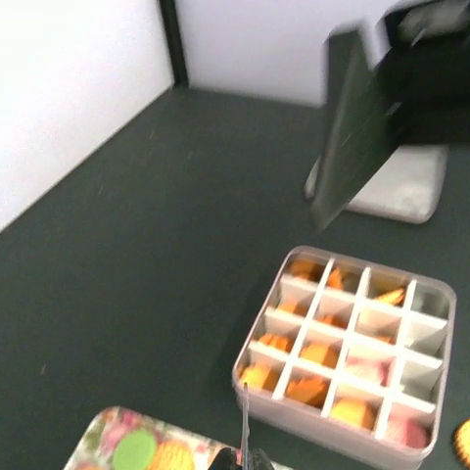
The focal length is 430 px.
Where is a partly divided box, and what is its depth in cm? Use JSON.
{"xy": [341, 366], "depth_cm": 39.7}
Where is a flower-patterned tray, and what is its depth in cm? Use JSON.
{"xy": [130, 441], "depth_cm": 40.1}
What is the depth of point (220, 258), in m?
0.571
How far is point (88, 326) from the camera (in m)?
0.512
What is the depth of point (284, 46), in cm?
83.2
